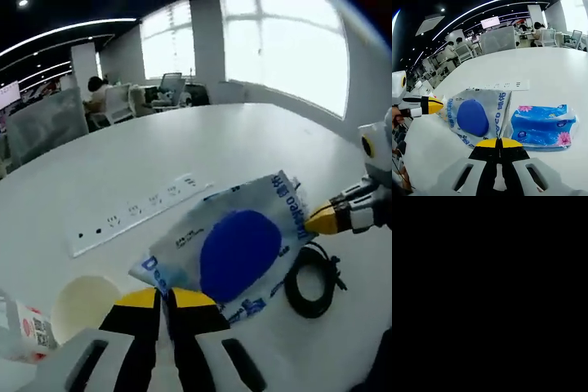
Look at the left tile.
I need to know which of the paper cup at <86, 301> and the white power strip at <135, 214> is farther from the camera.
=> My answer is the white power strip.
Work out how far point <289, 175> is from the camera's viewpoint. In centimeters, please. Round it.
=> Point <289, 175> sits about 38 centimeters away.
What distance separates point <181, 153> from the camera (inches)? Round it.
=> Looks like 18 inches.
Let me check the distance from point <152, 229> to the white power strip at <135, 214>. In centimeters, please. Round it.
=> Approximately 5 centimeters.
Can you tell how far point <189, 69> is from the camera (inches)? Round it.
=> 93 inches from the camera.
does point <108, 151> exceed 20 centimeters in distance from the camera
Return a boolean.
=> true
